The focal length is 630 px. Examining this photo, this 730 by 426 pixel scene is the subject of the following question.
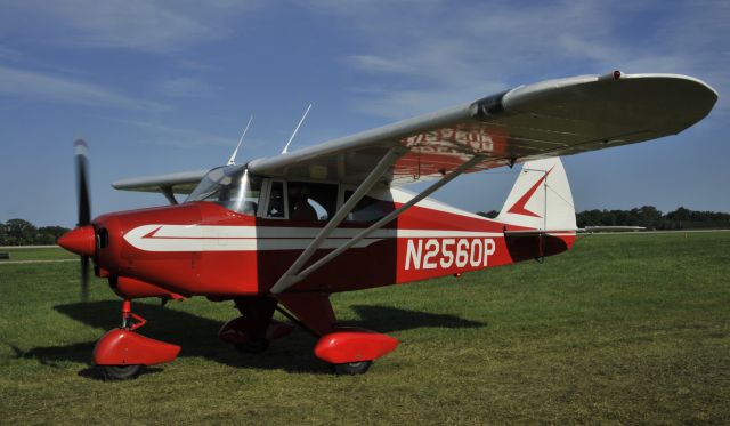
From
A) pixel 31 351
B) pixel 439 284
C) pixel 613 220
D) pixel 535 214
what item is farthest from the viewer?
pixel 613 220

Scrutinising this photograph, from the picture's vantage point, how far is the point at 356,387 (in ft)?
19.5

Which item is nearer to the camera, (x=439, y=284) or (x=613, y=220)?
(x=439, y=284)

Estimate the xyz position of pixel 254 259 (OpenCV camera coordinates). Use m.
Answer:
(-1.21, 0.51, 6.96)

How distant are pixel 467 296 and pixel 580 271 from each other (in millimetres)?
3857

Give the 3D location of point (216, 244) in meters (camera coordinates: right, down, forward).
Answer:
(-1.58, 0.34, 6.71)

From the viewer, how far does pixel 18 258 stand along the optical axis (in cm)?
2634

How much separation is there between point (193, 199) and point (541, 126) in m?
3.93

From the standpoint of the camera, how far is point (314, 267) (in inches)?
271

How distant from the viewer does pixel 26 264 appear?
796 inches

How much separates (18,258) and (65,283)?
13.6 m

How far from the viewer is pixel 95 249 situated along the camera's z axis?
20.1 ft

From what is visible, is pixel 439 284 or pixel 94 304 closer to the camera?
pixel 94 304

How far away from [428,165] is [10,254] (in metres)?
30.8

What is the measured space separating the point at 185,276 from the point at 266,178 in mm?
1420

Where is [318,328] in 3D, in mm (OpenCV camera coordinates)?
(-510, 1272, 6996)

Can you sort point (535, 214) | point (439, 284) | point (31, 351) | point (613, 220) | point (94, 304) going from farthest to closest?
point (613, 220)
point (439, 284)
point (94, 304)
point (535, 214)
point (31, 351)

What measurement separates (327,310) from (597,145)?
3.35 meters

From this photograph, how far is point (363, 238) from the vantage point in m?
7.11

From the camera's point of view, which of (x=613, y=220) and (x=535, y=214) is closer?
(x=535, y=214)

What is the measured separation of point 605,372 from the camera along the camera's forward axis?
6.07 metres

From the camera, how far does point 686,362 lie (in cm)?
632

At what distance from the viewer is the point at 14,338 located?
28.7 feet
